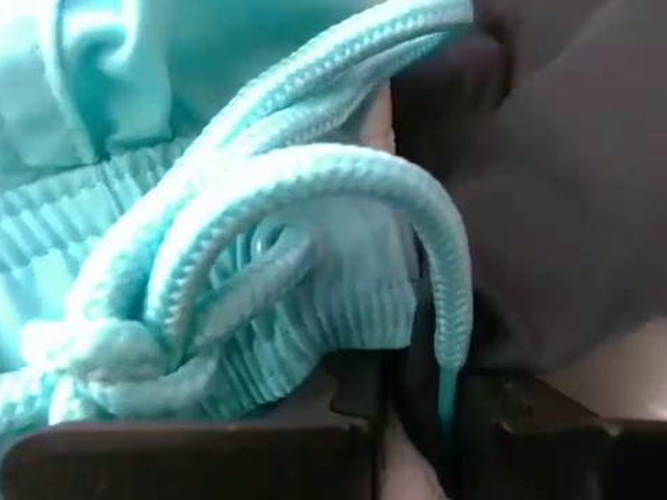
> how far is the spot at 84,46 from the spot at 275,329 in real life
Roughly 65 mm.
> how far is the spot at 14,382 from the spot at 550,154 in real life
Roughly 120 mm.
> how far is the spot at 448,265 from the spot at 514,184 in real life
Roughly 46 mm.
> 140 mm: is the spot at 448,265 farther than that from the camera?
No.
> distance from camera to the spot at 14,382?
About 79 mm from the camera.
